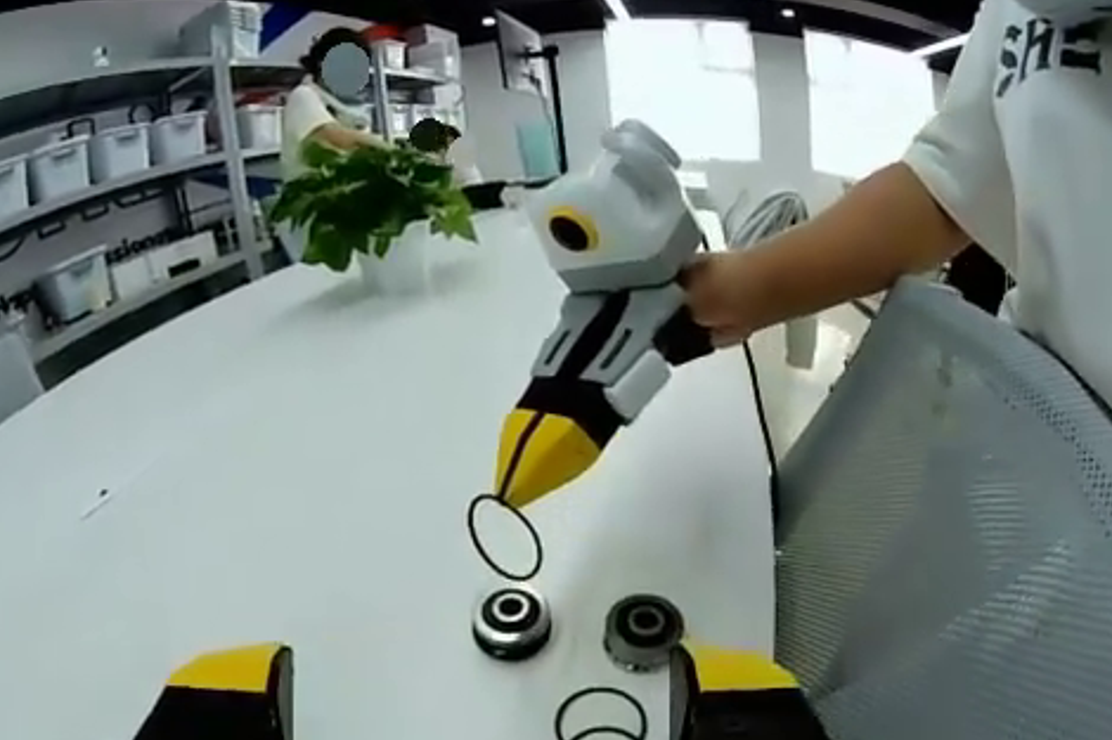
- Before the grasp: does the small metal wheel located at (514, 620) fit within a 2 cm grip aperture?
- no
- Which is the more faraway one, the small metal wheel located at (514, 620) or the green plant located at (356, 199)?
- The more distant is the green plant.
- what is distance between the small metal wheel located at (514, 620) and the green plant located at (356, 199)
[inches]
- roughly 30.0 in
